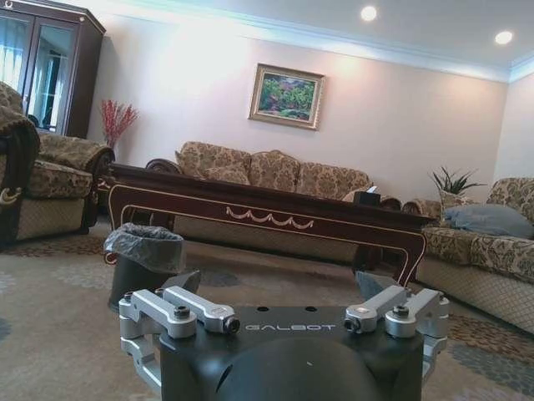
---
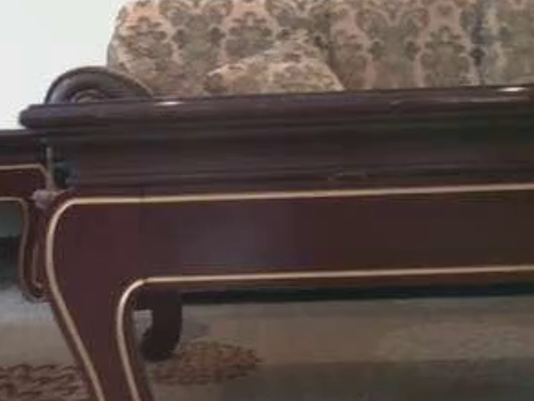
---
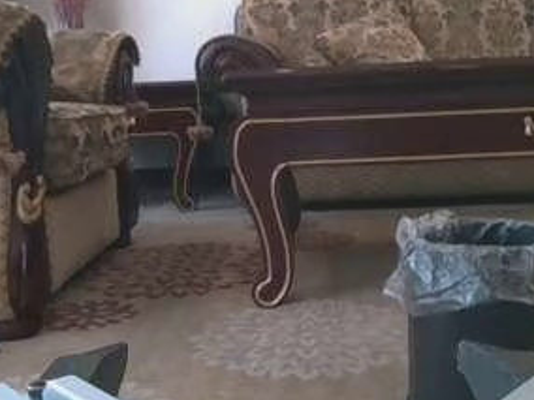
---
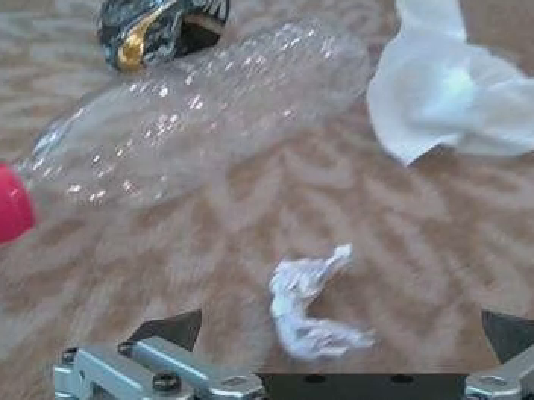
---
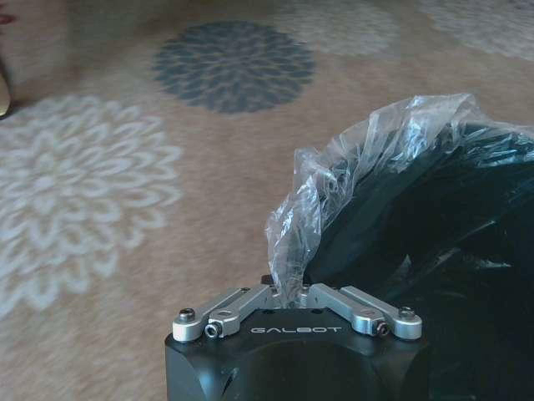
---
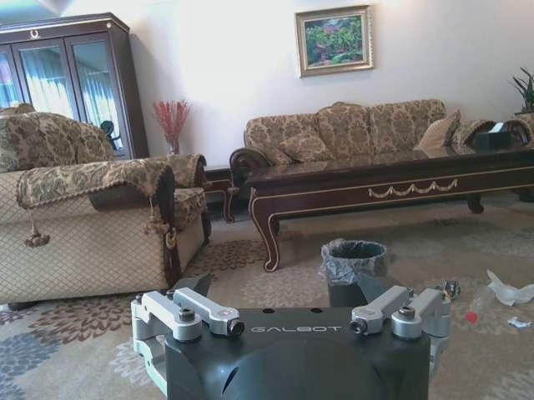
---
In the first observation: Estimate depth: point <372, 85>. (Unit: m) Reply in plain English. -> The distance between the lens and point <372, 85> is 3.76 m.
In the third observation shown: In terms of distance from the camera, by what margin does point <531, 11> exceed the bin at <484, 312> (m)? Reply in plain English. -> Depth-wise, point <531, 11> exceeds the bin at <484, 312> by 2.29 m.
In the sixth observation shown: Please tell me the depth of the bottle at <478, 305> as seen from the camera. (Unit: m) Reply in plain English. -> From where the picture was taken, the bottle at <478, 305> is about 1.16 m away.
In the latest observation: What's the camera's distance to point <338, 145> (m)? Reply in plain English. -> The camera's distance to point <338, 145> comes out to 3.32 m.
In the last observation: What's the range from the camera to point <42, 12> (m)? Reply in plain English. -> The scene depth at point <42, 12> is 3.35 m.
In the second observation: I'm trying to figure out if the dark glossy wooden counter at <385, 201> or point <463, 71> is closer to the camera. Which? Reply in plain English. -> Of the dark glossy wooden counter at <385, 201> and point <463, 71>, the shallower in depth is the dark glossy wooden counter at <385, 201>.
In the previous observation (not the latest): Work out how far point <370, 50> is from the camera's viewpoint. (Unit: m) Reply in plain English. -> From the look of it, point <370, 50> is 0.82 m from the camera.
